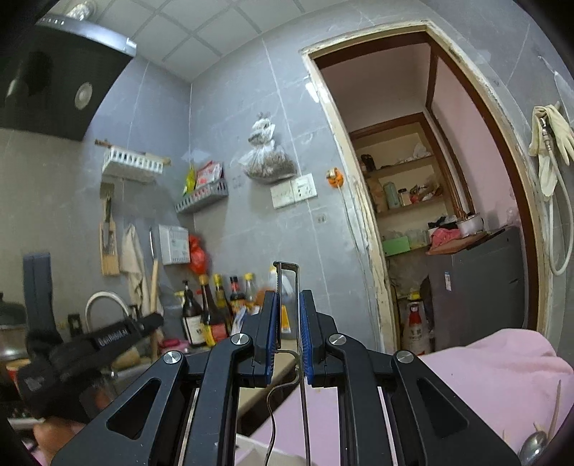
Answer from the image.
Operator: If I'm looking through this camera, how far away is pixel (x=181, y=203)? Give it in centimetres.
Robot: Its depth is about 92.2 centimetres.
Operator: Which has the lower depth value, pixel (x=453, y=203) or pixel (x=278, y=426)?
Robot: The nearer one is pixel (x=278, y=426).
Operator: How far away does pixel (x=462, y=282) sit from the point where this was shot? Give it in centimetres.
Robot: Roughly 79.3 centimetres.
Operator: Where along the depth axis is pixel (x=391, y=231), counting from the camera? Give it in centimetres.
Robot: It's 184.6 centimetres away.
Operator: Tell me the distance from the viewpoint to pixel (x=354, y=407). Give it in centimetres.
Robot: About 4.6 centimetres.
Operator: From pixel (x=462, y=282), how far is pixel (x=391, y=231)? Give it in centimetres.
Robot: About 109.6 centimetres, straight-line.
Operator: What's the depth of pixel (x=122, y=245) in this frame? Give it in centimetres.
Robot: About 66.0 centimetres.
Operator: Could you tell me how far apart pixel (x=181, y=203) and pixel (x=453, y=203) really are? Give it in centimetres.
Robot: It's about 201.5 centimetres.
